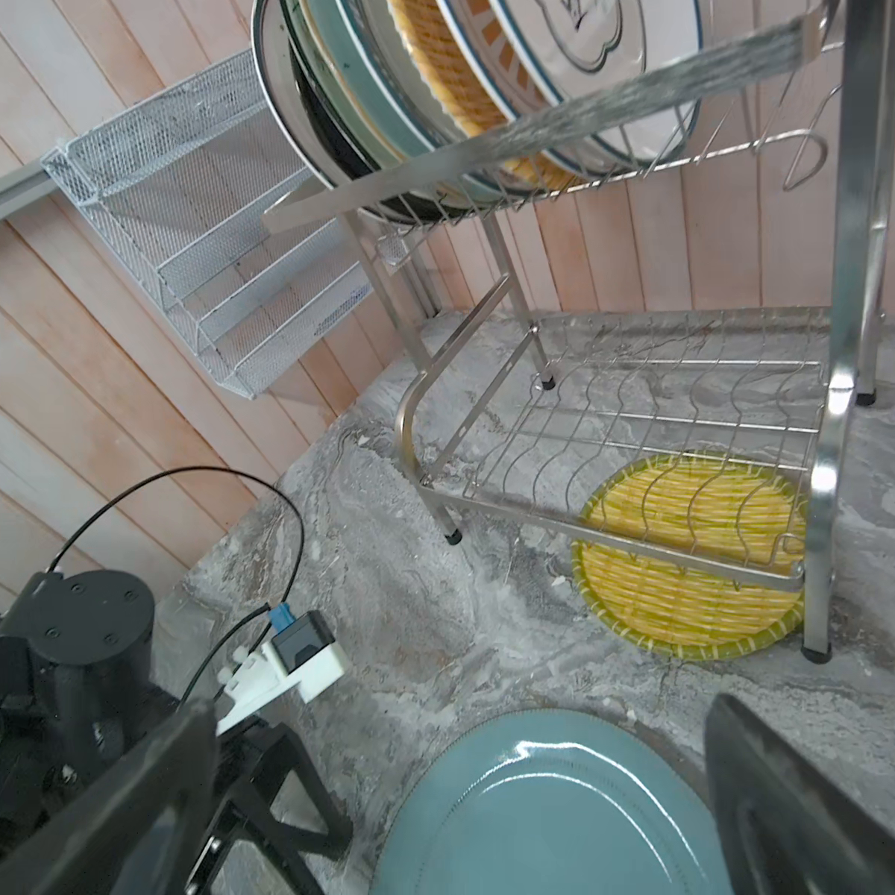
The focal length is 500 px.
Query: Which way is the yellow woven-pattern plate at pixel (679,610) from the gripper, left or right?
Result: right
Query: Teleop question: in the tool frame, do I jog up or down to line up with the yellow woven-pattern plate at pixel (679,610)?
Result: down
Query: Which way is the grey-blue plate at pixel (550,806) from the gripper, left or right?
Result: right
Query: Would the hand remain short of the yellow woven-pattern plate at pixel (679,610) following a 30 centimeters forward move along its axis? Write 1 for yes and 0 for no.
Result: 0
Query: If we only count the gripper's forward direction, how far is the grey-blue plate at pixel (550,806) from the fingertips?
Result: ~4.8 inches
